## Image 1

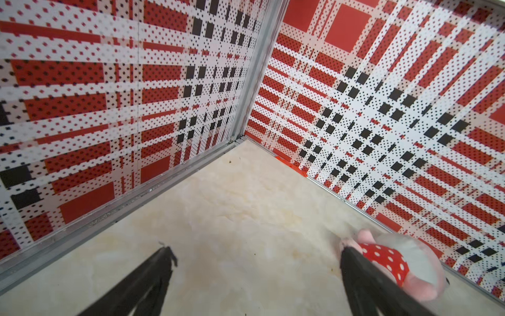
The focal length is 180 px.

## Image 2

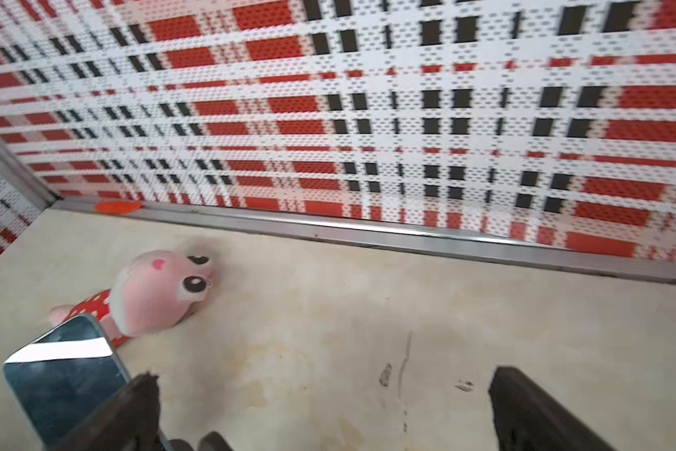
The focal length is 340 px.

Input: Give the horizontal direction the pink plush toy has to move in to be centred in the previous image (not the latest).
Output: left
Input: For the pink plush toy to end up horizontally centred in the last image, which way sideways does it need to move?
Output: right
